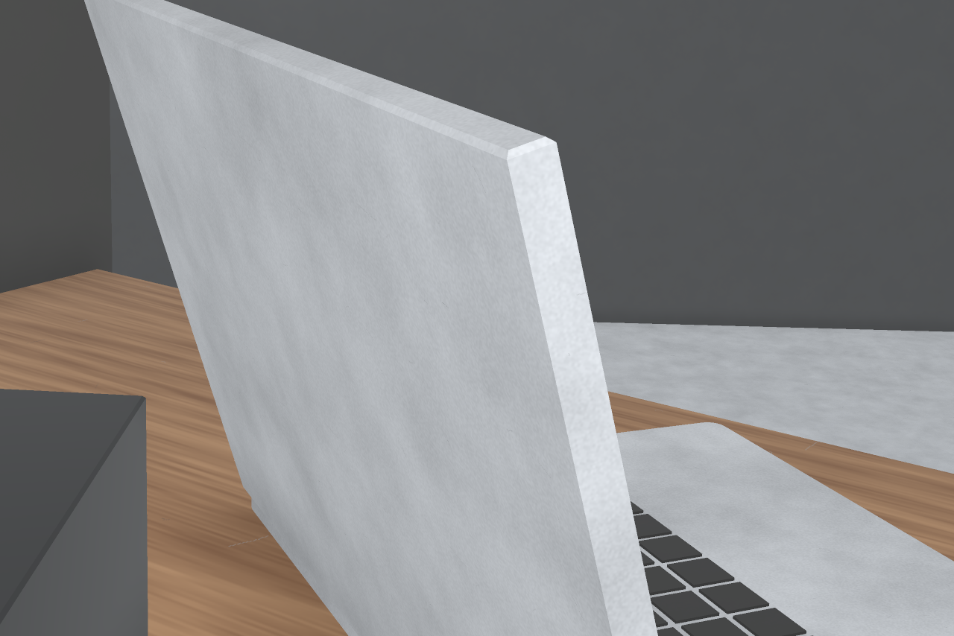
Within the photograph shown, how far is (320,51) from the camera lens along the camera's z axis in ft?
9.759

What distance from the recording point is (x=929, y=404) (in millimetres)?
2774

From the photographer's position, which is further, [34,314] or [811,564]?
[34,314]

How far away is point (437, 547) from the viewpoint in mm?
315

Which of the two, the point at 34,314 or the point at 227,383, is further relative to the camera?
the point at 34,314

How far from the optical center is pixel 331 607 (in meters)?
0.464

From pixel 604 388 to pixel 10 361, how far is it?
527 mm

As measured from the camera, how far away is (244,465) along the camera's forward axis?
52.0 centimetres

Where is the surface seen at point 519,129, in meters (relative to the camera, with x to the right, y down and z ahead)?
(0.006, -0.027, 0.212)

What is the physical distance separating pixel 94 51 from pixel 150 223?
89.18 inches

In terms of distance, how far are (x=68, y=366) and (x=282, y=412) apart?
0.987ft

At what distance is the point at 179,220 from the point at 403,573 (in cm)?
15.9

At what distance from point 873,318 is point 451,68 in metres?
1.093

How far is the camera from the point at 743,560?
495 mm

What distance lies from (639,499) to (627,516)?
1.036 ft

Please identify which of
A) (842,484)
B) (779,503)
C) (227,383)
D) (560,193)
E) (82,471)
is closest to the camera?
(560,193)

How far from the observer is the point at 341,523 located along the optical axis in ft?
1.314

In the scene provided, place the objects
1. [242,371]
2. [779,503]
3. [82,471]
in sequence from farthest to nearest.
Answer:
1. [779,503]
2. [242,371]
3. [82,471]

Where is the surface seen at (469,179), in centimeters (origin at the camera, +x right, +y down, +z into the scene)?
(-0.1, -2.1, 21.9)

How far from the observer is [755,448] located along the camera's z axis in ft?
1.965

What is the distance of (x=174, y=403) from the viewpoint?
2.125 feet

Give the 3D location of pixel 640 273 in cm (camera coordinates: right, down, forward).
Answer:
(35.5, -9.6, 317.0)
